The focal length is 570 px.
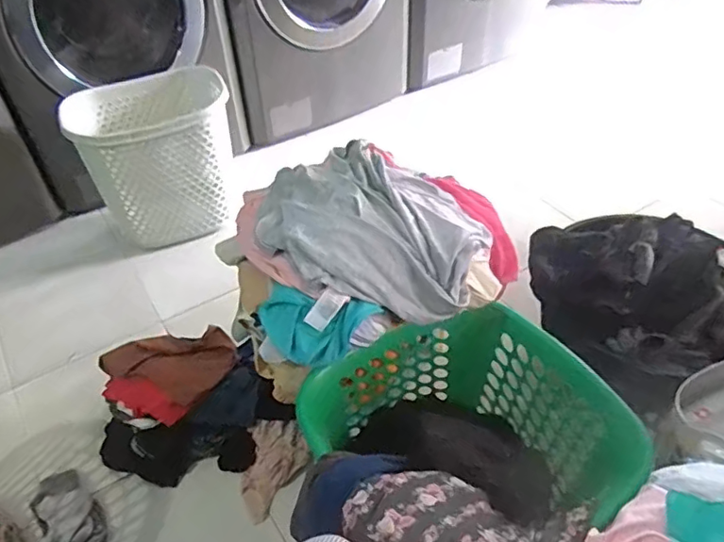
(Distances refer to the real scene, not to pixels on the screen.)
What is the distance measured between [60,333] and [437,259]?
101.1cm

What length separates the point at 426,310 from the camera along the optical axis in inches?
32.90

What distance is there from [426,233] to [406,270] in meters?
0.06

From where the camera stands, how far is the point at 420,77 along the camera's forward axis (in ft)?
7.55

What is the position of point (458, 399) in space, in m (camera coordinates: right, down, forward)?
(0.177, 0.244, 1.062)

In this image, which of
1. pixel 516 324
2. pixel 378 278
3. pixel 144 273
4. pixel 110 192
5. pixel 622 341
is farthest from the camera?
pixel 110 192

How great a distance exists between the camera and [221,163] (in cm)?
161.9

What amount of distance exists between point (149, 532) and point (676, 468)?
0.94m

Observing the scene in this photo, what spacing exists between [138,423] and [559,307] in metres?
0.88

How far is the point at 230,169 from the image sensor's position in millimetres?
1677

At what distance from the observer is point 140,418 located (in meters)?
1.13

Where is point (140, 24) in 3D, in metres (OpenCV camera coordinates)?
(-0.666, -0.725, 1.752)

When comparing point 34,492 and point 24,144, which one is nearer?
point 34,492

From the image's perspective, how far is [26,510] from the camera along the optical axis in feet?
3.59

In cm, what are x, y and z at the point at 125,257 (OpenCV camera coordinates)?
(-70.3, -3.3, 166.3)

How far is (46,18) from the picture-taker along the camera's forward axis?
1.58 m

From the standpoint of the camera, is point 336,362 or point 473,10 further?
point 473,10

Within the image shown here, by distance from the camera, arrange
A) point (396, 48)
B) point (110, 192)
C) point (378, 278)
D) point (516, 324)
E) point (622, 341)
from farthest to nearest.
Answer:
point (396, 48) → point (110, 192) → point (622, 341) → point (516, 324) → point (378, 278)

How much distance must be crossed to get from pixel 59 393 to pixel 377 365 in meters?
0.81

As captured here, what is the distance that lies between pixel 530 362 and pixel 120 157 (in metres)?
1.14

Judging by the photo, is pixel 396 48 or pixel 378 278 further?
pixel 396 48

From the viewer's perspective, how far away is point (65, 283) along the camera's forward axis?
1610 mm

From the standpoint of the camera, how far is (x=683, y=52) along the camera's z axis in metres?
2.38
